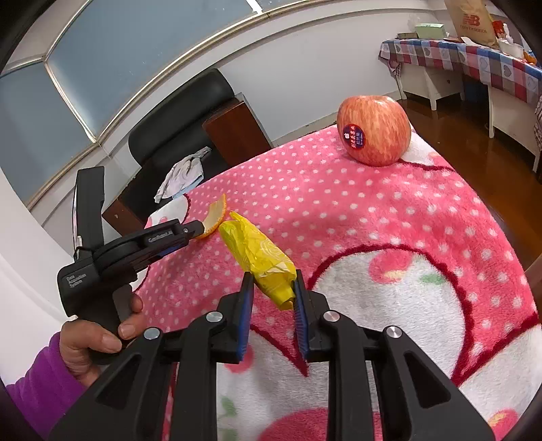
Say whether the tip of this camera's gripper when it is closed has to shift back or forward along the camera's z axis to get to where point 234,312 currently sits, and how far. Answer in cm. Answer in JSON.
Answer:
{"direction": "back", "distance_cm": 5.0}

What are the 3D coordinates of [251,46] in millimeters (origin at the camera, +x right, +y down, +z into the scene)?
(-134, -1170, 1010)

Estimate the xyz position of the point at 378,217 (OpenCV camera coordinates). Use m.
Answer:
(0.091, -0.005, 0.160)

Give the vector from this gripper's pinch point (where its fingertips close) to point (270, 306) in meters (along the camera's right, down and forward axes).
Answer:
(-0.002, 0.029, 0.027)

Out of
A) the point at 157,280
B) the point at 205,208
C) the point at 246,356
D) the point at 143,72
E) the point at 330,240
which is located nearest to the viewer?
the point at 246,356

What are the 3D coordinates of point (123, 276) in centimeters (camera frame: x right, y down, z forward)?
(-11.4, 4.1, 12.8)

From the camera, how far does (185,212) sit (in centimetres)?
34.7

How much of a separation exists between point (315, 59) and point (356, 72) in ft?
1.103

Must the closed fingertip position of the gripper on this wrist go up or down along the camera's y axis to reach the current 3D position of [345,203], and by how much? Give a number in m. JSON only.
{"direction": "up", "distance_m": 0.056}

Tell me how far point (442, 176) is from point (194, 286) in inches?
10.88

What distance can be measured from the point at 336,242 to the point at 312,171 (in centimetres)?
11.1

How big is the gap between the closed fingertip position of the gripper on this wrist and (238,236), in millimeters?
40

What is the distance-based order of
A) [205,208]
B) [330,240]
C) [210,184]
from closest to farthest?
[330,240] < [205,208] < [210,184]

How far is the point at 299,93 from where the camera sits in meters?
1.281

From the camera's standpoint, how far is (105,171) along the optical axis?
4.076ft

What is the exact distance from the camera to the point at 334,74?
1.185 meters

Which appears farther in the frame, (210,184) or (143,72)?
(143,72)

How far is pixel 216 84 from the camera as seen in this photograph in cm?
102.5

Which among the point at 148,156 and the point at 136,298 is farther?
the point at 148,156

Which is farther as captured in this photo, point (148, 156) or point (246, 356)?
point (148, 156)

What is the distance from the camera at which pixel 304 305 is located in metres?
0.083

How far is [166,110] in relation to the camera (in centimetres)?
107.8

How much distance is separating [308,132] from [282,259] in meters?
1.579

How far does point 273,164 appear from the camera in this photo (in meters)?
0.294

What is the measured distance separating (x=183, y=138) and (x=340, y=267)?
4.210 ft

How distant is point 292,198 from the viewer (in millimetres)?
233

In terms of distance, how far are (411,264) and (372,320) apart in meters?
0.048
